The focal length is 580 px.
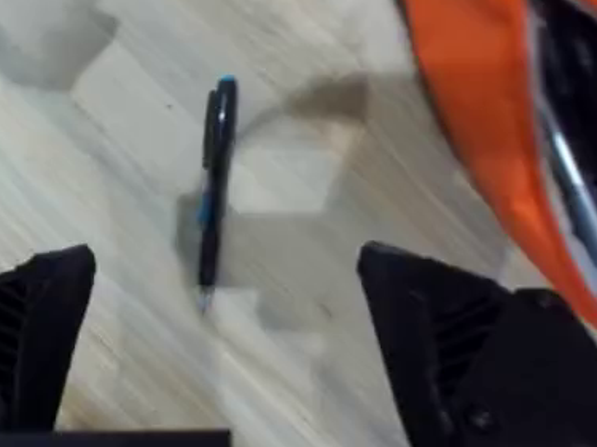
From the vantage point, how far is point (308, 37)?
1.102ft

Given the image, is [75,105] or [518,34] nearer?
[518,34]

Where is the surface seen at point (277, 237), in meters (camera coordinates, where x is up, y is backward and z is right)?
(-0.009, -0.362, -0.013)

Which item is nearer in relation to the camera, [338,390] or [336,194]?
[336,194]

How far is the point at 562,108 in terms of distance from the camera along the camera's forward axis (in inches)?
11.60

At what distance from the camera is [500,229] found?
351mm

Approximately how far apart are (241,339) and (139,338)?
0.070 meters

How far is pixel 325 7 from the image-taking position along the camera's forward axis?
332 mm

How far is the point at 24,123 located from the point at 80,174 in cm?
4.9

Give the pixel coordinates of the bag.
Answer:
(534,118)

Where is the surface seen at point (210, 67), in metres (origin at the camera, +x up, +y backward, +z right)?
(0.093, -0.343, -0.052)

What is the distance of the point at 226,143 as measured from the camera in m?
0.347

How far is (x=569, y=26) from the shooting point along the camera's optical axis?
283 mm

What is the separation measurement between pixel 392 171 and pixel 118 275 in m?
0.187

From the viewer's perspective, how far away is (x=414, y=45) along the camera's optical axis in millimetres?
333

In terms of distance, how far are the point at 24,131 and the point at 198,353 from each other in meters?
0.186

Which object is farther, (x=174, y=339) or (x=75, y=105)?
(x=174, y=339)

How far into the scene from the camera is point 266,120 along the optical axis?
34.7 cm
